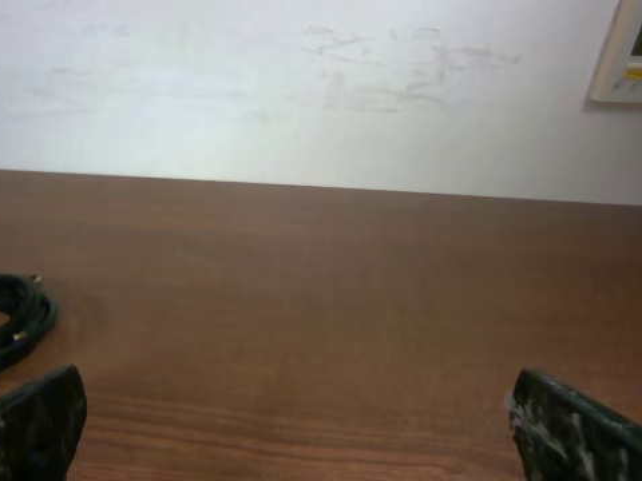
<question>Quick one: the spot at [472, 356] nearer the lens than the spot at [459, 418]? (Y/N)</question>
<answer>N.</answer>
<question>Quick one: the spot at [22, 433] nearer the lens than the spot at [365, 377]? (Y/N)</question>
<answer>Y.</answer>
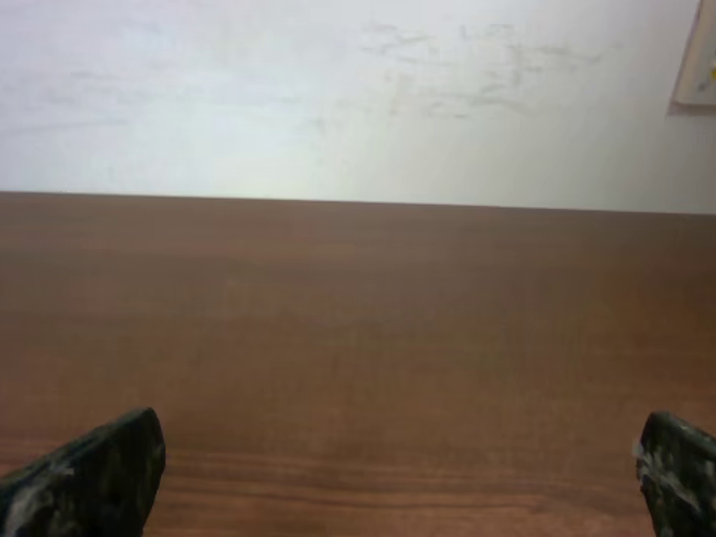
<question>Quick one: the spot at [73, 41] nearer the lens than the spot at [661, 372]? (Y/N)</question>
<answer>N.</answer>
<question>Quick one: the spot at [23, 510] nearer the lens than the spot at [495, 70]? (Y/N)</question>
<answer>Y.</answer>
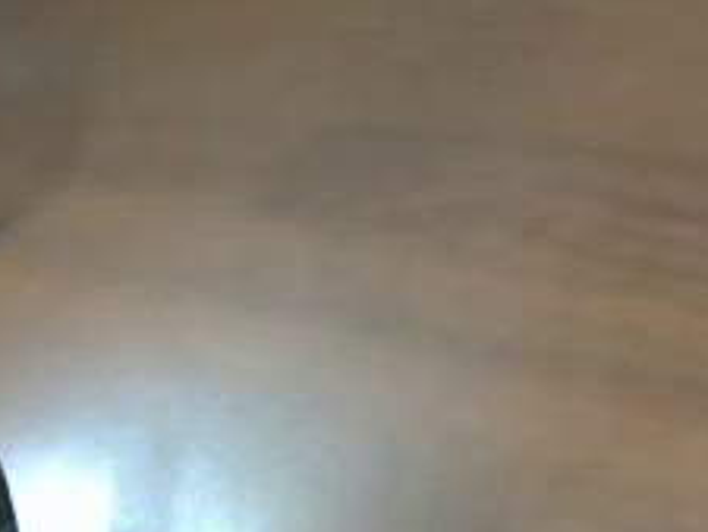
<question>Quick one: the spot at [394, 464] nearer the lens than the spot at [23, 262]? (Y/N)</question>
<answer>Y.</answer>
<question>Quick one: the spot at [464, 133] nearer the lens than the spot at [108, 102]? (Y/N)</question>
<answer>Y.</answer>
